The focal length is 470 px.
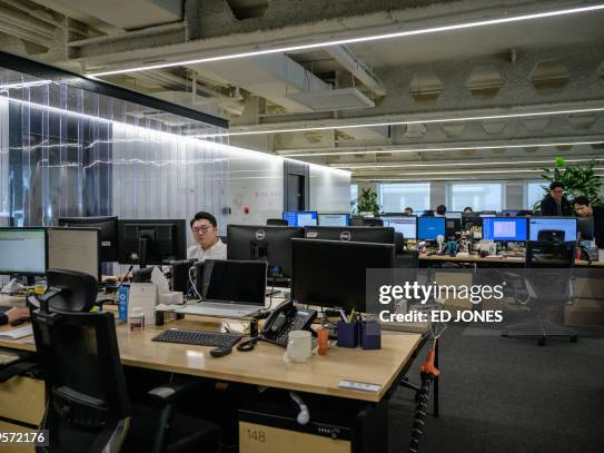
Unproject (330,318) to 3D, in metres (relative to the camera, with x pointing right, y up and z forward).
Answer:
(0.17, -0.54, 2.75)

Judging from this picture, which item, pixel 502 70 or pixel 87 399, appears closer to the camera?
pixel 87 399

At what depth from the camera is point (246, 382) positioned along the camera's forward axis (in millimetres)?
1825

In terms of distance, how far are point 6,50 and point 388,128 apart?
712 centimetres

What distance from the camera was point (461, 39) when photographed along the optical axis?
5977 mm

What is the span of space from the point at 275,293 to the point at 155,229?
101cm

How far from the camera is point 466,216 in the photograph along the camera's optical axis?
792 centimetres

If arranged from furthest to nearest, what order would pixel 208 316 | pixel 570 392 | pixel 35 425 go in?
pixel 570 392
pixel 208 316
pixel 35 425

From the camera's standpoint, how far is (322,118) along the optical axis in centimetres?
764

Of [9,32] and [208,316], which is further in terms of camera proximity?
[9,32]

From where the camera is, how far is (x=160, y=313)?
8.83 ft

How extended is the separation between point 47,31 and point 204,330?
14.2 feet

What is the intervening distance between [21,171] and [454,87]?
5625mm

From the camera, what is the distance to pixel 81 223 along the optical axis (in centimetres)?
375

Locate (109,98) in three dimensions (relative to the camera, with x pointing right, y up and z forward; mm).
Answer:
(-2302, 1530, 5674)

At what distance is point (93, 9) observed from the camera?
3940 millimetres

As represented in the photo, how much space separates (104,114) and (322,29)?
309 cm

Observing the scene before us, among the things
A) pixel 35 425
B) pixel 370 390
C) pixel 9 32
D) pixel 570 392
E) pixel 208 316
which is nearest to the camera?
pixel 370 390

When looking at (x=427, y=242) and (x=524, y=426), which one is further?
(x=427, y=242)

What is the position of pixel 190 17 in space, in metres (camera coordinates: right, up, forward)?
(-1.01, 1.90, 4.30)

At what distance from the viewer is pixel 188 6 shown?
4.30 m

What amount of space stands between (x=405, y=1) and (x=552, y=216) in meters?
3.85

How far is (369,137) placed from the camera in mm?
9438
